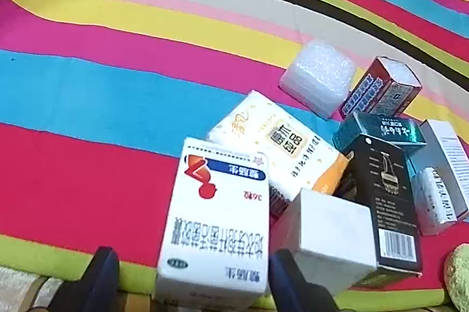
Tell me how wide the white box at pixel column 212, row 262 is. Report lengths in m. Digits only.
0.040
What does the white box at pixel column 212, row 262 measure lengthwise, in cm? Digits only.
6.8
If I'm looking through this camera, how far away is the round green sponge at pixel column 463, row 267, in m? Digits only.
0.165
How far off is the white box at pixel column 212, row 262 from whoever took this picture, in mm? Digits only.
117
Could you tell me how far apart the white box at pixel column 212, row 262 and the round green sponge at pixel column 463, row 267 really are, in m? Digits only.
0.193
